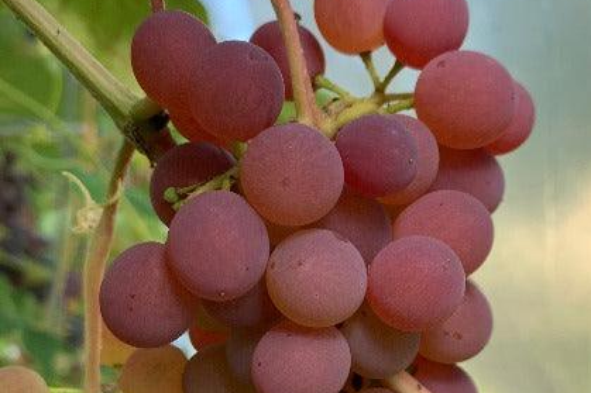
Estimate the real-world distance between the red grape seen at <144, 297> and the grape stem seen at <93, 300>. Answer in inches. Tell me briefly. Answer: Straight line: 1.2 inches.
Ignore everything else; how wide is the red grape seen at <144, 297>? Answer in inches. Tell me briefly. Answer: It measures about 0.7 inches.
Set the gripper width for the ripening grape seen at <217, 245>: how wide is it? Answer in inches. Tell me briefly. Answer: Close to 0.7 inches.
